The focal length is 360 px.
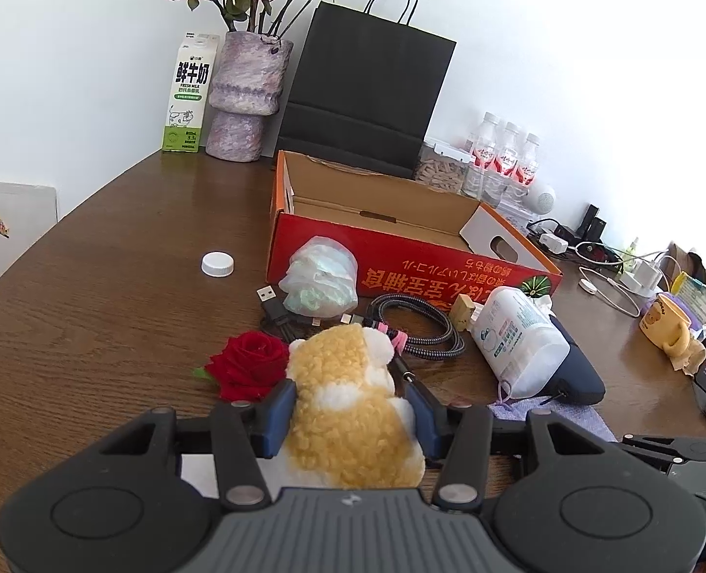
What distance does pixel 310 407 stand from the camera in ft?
0.39

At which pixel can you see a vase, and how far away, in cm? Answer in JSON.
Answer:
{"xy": [244, 100], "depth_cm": 54.6}

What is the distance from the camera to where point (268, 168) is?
625mm

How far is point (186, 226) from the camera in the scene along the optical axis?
373 mm

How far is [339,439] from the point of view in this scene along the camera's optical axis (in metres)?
0.11

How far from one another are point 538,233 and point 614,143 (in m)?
0.37

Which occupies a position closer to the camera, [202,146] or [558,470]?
[558,470]

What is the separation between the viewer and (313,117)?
588 mm

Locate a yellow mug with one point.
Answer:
(667,329)

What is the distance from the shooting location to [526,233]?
709 millimetres

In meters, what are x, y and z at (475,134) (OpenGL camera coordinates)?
(0.261, 0.326, -0.699)

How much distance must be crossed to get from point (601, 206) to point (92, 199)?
1151mm

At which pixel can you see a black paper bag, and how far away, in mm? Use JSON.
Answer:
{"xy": [365, 86], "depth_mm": 569}

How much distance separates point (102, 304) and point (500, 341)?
1.084ft

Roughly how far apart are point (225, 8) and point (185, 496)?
666mm

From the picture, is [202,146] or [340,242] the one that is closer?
[340,242]

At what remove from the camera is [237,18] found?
46.3 centimetres

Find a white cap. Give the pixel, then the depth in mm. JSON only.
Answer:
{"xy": [218, 263], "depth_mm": 313}

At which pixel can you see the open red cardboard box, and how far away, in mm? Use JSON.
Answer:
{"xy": [404, 276], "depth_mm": 339}

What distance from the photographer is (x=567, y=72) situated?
25.44 inches

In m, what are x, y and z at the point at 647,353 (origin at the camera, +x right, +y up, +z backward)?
(0.506, -0.109, -0.464)

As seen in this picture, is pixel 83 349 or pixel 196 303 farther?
pixel 196 303

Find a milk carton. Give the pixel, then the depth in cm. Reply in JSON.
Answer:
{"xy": [188, 100], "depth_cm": 55.3}
